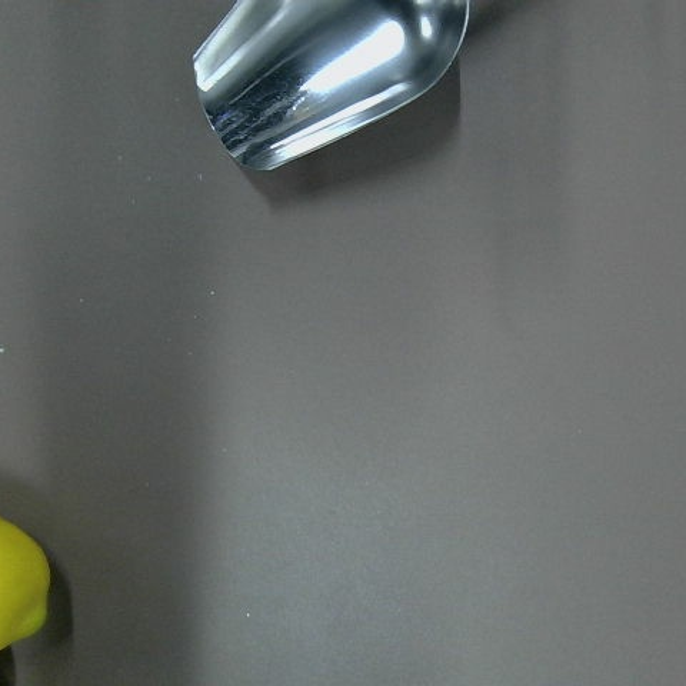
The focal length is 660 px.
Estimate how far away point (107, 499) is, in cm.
36.7
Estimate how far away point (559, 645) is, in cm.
38.2
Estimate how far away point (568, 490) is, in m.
0.38
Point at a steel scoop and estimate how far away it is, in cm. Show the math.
Pixel: (296, 75)
Edge pixels: (197, 85), (432, 85)
Apparent size = 432 - 197 = 235 px
True size ~ 11.9 cm
Depth = focal length * true size / apparent size = 660 * 11.9 / 235 = 33.4 cm
